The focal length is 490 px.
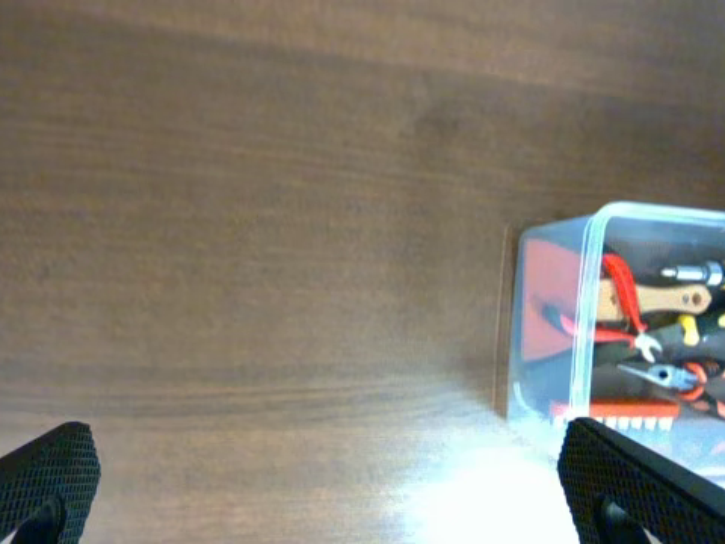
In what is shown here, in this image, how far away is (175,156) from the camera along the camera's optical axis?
1.095 feet

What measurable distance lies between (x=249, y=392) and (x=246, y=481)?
2.56 inches

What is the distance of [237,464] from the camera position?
347 millimetres

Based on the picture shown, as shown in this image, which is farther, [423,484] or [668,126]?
[668,126]

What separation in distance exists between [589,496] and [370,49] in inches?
14.01

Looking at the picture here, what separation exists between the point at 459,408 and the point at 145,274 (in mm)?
260

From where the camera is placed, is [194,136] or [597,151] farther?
[597,151]

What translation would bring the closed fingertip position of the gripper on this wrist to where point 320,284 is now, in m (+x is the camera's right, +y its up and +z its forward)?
(-0.024, 0.024, 0.269)

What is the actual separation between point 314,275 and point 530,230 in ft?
0.604

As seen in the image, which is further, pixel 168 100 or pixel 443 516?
pixel 443 516

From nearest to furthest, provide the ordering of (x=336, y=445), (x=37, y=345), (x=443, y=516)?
(x=37, y=345) < (x=336, y=445) < (x=443, y=516)

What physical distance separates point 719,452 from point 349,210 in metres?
0.410

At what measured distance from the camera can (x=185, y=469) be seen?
0.336 m

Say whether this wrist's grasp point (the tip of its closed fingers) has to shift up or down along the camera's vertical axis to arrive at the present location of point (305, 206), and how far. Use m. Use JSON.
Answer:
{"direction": "up", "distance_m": 0.082}

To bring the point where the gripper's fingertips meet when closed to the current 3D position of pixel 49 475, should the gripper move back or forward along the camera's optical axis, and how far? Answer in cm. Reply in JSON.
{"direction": "back", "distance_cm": 1.8}

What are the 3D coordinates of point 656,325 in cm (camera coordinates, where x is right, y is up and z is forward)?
(25.4, -4.7, 43.9)

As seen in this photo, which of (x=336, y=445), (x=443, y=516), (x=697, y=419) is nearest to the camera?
(x=336, y=445)

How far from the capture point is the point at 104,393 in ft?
1.054

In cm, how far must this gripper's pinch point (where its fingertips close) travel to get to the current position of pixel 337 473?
29.8

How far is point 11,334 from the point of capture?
30.5cm

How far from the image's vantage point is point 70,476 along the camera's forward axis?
0.083 m

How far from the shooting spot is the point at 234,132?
345 mm

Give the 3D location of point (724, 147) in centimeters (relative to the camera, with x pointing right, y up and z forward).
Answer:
(33.5, 11.6, 47.3)

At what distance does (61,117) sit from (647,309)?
476 mm

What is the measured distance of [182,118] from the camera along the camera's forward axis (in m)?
0.335

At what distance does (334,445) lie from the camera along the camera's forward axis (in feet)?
1.206

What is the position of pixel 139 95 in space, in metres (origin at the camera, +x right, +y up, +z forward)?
(-0.153, 0.121, 0.327)
